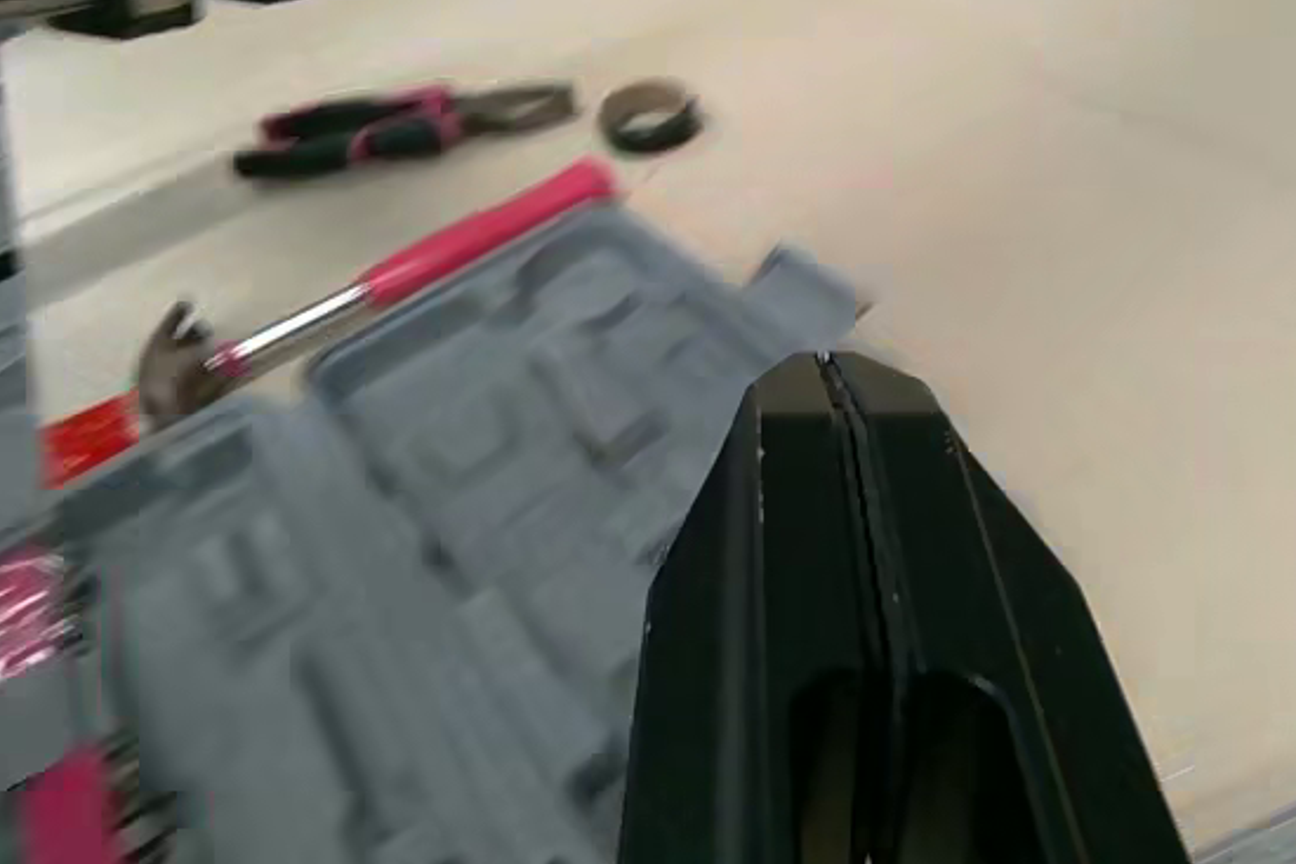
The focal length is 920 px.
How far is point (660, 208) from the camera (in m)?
0.35
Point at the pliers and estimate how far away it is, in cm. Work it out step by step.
Position in the image: (401, 121)
Edges: (236, 153), (572, 94)
Span in pixels = sqrt((572 - 236)^2 + (153 - 94)^2) = 341 px
True span ≈ 15.9 cm
Distance from the camera = focal length * true span / span in pixels = 920 * 15.9 / 341 = 42.9 cm
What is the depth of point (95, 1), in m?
0.30
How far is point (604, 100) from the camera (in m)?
0.41
